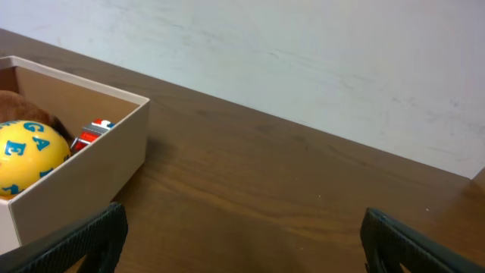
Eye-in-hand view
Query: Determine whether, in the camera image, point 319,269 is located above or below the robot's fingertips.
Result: Below
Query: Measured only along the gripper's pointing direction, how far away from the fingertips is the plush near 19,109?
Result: Roughly 16.5 cm
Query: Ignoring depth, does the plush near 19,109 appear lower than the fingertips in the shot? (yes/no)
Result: No
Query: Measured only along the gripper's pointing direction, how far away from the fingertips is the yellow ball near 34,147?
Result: Roughly 9.9 cm
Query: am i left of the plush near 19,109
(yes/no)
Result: No
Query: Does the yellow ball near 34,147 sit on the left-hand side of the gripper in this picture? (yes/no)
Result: Yes
